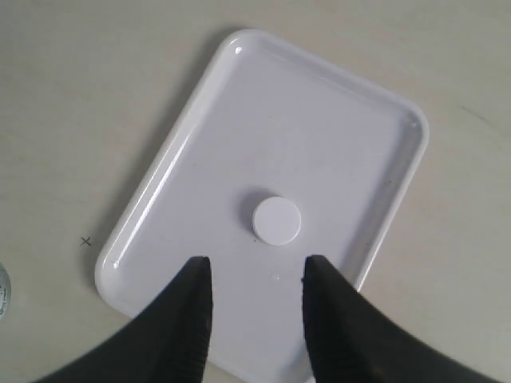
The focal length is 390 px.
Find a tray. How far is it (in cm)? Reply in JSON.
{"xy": [275, 121], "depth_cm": 34.4}
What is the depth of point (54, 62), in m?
0.355
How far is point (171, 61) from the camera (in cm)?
35.6
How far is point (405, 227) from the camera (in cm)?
32.8
